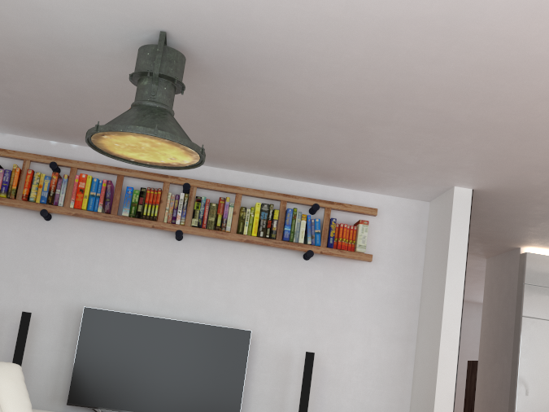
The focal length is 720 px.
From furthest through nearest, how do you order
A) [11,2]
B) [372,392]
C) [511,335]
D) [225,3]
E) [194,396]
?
[511,335] → [372,392] → [194,396] → [11,2] → [225,3]

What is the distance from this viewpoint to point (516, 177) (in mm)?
4958

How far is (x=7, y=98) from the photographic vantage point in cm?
475

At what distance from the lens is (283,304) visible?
5546 mm

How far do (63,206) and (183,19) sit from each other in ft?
8.14

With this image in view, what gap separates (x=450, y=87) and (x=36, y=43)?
2.16 m

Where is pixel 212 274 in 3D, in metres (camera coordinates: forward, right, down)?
(5.52, -0.48, 0.53)

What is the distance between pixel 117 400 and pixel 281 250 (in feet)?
5.47

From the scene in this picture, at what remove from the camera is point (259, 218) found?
5498mm

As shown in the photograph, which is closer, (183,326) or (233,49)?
(233,49)

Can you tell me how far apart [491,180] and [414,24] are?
2.26 meters

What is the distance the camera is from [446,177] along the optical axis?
516 cm

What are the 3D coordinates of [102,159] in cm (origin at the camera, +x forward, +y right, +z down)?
(561, -133, -36)

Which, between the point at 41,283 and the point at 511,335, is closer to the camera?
the point at 41,283

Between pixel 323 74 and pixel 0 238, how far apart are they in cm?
299

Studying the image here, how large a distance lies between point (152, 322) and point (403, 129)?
2.28 metres

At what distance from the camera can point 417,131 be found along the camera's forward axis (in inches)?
171

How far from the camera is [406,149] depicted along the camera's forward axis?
15.4ft

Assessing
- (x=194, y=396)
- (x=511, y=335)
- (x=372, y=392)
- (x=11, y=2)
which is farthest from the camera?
(x=511, y=335)

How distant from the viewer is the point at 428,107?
3.96 m

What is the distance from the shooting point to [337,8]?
306 centimetres

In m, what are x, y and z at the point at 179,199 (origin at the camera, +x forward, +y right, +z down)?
(5.49, -0.72, -0.05)

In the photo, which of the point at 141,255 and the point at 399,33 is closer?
the point at 399,33
